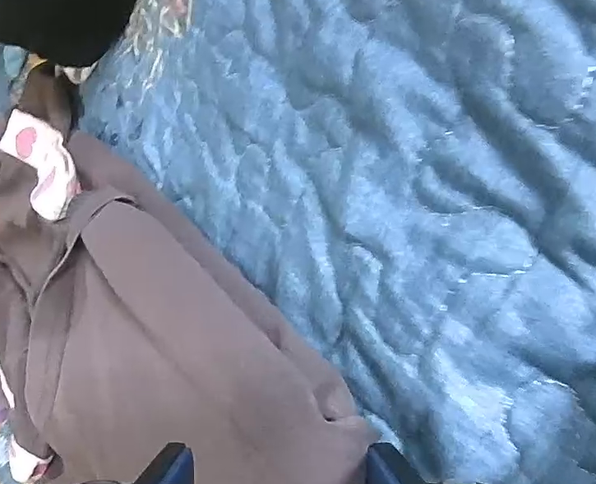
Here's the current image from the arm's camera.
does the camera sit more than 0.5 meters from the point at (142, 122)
no
